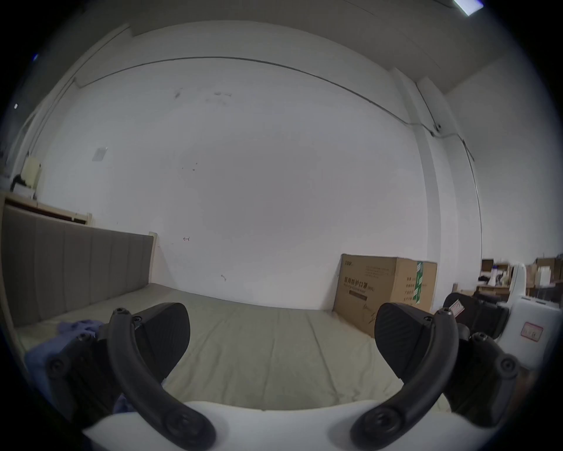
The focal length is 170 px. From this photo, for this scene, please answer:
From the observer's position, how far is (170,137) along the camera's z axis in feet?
3.803

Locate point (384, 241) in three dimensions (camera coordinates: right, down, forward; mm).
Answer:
(1031, 149, 1468)

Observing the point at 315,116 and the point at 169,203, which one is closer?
the point at 169,203

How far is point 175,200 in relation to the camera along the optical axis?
3.696 ft

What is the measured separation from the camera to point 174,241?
1.092 m

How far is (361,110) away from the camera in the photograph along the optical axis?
5.508ft

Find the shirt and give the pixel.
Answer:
(72, 327)

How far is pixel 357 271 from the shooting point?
3.652 feet

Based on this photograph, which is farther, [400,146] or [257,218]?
[400,146]

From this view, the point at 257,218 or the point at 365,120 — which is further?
the point at 365,120

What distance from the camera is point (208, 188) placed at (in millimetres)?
1194

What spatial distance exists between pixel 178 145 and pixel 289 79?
1514mm

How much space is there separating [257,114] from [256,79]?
2.052 feet

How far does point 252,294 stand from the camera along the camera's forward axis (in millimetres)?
1170

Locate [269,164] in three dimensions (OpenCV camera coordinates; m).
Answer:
(-0.097, -0.510, 1.318)

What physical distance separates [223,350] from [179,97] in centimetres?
217.0

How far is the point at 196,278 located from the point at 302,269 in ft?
2.661

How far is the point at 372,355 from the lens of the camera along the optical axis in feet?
1.793
